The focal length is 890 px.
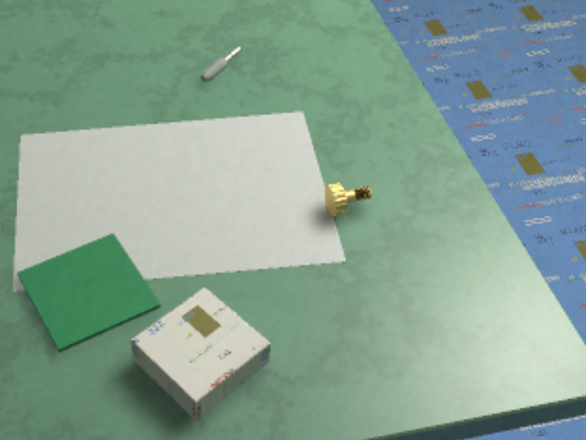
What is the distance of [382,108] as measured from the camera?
0.930 m

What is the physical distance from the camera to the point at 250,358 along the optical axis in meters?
0.676

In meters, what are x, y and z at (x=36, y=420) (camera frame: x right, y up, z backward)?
(-0.193, -0.152, -0.655)

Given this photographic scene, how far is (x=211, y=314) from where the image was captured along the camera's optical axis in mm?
701

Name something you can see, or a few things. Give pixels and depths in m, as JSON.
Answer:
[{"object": "box", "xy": [200, 352], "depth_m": 0.676}, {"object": "tile", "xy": [87, 292], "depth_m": 0.735}, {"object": "bolt", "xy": [342, 200], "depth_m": 0.801}]

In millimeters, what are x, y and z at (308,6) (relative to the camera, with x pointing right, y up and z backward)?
(18, 249, -1051)

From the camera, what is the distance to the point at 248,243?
2.595 feet

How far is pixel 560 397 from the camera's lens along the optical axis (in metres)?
0.705

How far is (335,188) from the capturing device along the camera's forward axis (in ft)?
2.640

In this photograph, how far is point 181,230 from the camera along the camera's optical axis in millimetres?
797

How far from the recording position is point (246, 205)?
2.699 ft
